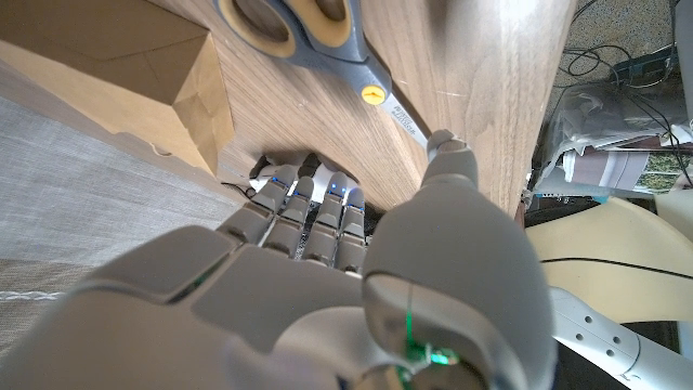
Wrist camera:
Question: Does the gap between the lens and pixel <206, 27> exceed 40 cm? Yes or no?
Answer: No

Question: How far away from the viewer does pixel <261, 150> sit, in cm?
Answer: 34 cm

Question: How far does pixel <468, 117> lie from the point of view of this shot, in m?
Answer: 0.19 m

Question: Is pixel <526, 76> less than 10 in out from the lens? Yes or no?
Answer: Yes

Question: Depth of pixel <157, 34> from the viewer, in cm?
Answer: 16 cm

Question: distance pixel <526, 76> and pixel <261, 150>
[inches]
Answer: 12 in

